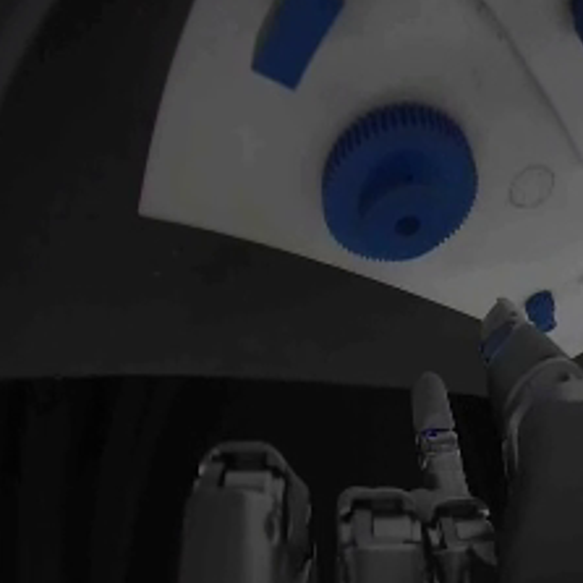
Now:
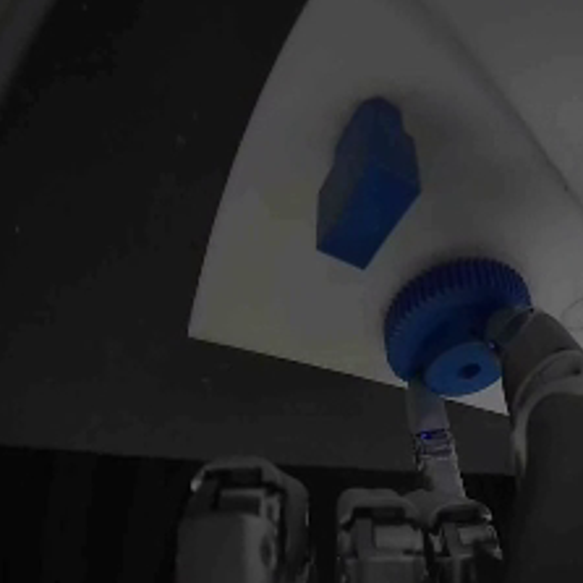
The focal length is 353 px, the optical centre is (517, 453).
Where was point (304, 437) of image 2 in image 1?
[256, 340]
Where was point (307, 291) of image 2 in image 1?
[248, 152]
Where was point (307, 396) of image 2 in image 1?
[254, 284]
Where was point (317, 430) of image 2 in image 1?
[268, 329]
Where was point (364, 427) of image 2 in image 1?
[316, 325]
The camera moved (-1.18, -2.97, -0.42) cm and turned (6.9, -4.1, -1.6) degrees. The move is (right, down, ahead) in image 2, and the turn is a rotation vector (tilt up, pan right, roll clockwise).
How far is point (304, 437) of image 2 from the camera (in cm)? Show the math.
Same point in image 1: (256, 340)
Lens distortion: too large to triangulate
Depth by eye: about 19.7 cm
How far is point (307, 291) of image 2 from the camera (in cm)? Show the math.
Same point in image 1: (248, 152)
Lens distortion: too large to triangulate
Depth by eye: about 10.1 cm
